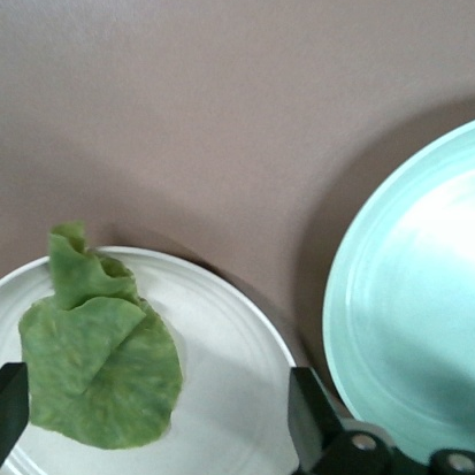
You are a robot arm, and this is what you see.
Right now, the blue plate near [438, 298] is 150 millimeters from the gripper tips.
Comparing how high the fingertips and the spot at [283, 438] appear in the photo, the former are higher.
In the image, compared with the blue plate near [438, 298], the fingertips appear lower.
